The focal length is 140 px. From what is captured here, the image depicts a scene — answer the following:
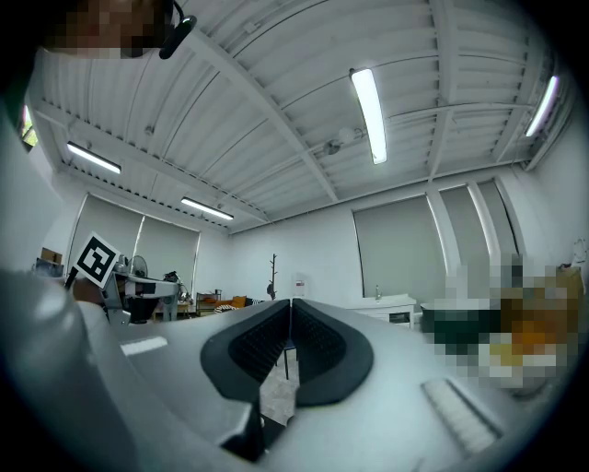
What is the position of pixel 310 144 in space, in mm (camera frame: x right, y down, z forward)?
(306, -1220, 1762)

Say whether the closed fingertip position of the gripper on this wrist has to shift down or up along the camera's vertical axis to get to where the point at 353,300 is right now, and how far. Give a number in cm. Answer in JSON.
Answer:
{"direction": "down", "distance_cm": 124.3}

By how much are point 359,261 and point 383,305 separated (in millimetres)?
1003

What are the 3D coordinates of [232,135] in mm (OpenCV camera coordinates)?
(-750, -1269, 1574)

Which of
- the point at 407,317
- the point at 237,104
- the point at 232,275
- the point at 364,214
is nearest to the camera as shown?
the point at 237,104

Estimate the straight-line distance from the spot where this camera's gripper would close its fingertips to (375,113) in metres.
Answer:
1.687

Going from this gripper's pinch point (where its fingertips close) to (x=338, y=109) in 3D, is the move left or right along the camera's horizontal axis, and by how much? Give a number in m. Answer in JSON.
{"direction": "right", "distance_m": 0.577}

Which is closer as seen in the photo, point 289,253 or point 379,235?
point 379,235

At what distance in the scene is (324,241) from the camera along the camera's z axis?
299.1 cm

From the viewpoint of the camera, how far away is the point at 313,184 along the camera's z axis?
2.618 meters

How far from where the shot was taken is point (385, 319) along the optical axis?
1537mm

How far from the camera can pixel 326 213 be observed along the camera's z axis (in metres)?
3.152

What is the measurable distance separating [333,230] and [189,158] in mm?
3051

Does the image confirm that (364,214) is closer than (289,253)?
Yes

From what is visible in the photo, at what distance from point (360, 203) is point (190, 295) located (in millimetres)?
5220

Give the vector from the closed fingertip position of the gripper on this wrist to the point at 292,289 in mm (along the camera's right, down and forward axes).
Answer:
(85, 1276, 2964)

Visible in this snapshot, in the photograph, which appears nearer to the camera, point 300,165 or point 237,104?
point 237,104

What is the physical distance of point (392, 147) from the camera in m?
1.661

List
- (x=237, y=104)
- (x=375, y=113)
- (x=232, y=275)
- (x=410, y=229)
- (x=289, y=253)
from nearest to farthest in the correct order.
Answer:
(x=375, y=113)
(x=237, y=104)
(x=410, y=229)
(x=289, y=253)
(x=232, y=275)

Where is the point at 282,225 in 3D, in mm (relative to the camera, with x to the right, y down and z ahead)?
(-157, -158, 3720)

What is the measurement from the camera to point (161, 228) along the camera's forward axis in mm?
3256

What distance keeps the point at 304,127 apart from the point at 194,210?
3.583m

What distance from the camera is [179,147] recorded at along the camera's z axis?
1592 millimetres

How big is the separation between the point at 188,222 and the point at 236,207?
2.171 meters

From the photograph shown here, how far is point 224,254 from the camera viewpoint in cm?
456.6

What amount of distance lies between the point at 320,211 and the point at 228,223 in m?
3.039

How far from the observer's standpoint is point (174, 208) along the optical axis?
11.074 feet
